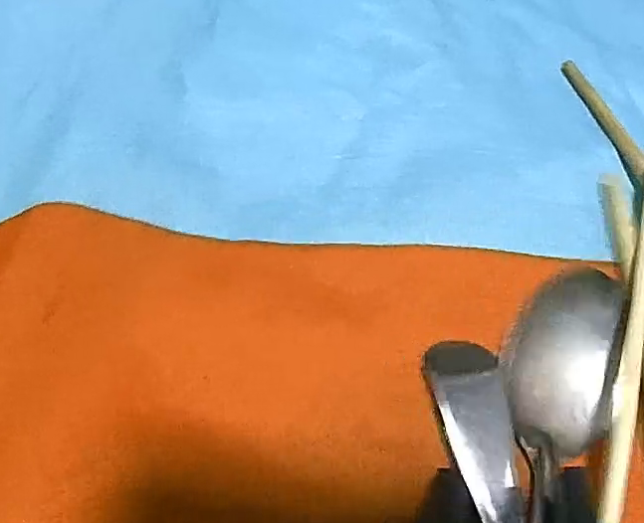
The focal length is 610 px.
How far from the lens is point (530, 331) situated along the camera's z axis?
128mm

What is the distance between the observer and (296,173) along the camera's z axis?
5.97 inches

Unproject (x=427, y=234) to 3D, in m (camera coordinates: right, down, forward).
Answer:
(0.025, -0.007, 0.146)

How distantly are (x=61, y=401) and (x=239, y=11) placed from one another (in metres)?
0.12

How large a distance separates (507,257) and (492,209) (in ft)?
0.05

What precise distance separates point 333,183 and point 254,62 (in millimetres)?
47

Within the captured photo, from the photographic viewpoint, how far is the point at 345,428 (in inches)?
4.70

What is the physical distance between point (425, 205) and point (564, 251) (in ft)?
0.12

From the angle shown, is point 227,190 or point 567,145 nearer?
point 227,190

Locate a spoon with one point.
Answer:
(566, 372)

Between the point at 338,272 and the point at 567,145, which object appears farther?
the point at 567,145

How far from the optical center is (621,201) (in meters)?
0.16

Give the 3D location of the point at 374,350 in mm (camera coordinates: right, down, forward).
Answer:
(11, 19, 129)

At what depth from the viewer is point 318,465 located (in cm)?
11.4

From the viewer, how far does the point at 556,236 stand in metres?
0.15

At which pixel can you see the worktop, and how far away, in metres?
(104, 407), 0.116 metres

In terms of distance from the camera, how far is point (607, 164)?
16.6 centimetres

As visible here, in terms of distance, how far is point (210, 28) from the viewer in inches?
6.85

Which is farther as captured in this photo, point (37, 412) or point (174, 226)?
point (174, 226)
